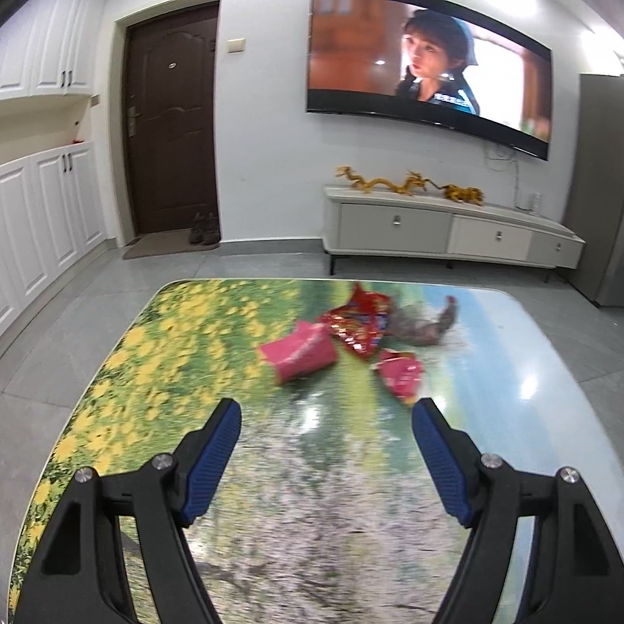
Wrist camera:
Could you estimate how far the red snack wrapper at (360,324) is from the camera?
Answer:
Somewhere near 32.2 centimeters.
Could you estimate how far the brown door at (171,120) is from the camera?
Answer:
Somewhere near 157.1 centimeters.
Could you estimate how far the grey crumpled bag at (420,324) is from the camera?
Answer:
Somewhere near 31.5 centimeters.
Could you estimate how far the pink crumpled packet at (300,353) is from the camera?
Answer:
Somewhere near 26.2 centimeters.
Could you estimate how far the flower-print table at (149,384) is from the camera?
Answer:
Somewhere near 26.0 centimeters.
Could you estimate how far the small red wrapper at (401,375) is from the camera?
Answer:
Somewhere near 25.5 centimeters.
